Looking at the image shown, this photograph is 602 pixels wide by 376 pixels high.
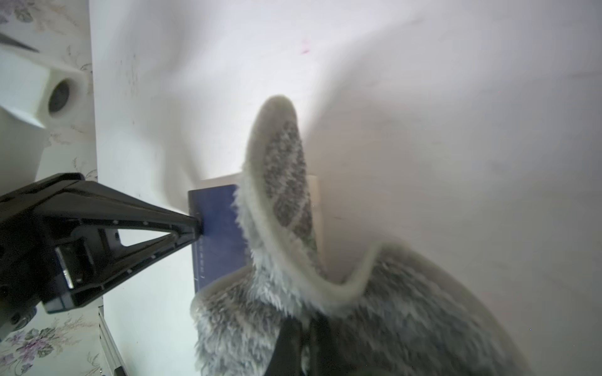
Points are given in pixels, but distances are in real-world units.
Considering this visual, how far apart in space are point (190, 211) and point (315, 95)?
13.6 centimetres

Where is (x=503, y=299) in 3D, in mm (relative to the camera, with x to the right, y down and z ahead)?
(60, 31, 62)

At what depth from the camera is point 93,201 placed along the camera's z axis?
13.0 centimetres

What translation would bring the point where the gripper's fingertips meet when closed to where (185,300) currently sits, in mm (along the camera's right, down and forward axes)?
(-106, 47, 98)

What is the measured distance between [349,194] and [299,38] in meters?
0.071

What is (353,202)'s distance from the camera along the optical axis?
88 millimetres

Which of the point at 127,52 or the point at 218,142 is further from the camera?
the point at 127,52

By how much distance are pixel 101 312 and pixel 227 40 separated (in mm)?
698

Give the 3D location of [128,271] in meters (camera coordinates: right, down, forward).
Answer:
(-0.117, 0.053, 0.143)

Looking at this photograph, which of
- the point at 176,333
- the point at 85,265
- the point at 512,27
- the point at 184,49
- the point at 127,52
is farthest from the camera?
the point at 127,52

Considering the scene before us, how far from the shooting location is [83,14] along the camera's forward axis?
451 mm

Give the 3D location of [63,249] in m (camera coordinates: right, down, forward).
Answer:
(-0.141, 0.035, 0.125)

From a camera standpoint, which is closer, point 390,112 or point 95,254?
point 390,112

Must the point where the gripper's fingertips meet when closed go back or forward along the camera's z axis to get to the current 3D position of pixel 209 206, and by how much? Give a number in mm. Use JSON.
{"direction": "forward", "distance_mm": 59}

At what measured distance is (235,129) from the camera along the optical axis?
12.9 cm

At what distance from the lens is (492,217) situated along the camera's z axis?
6.3 cm

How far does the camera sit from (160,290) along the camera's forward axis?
23.3 cm

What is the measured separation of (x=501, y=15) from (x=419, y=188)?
0.049 metres

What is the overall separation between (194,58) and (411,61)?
14.7 centimetres

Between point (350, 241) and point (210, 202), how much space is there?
108mm

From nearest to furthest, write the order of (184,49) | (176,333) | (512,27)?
(512,27), (184,49), (176,333)

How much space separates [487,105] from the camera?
6.1 centimetres

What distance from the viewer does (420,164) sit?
7.2 cm

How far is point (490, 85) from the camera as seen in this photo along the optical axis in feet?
0.199

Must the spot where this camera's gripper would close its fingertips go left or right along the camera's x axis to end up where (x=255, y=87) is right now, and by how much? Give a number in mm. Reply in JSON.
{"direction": "left", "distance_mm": 26}

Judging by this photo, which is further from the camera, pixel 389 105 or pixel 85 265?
pixel 85 265

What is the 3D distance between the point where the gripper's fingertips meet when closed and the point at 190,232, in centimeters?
10.6
